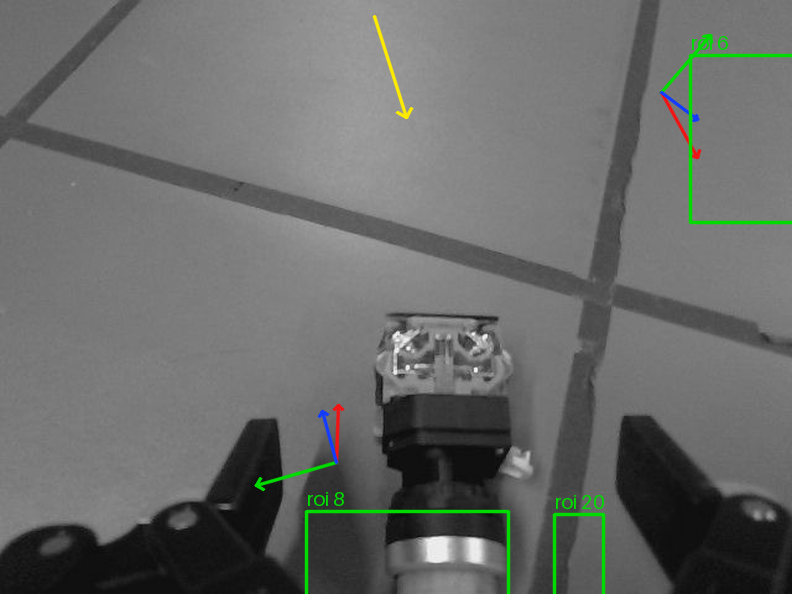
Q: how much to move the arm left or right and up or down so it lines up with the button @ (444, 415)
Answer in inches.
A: Left 0.1 in; up 0.4 in
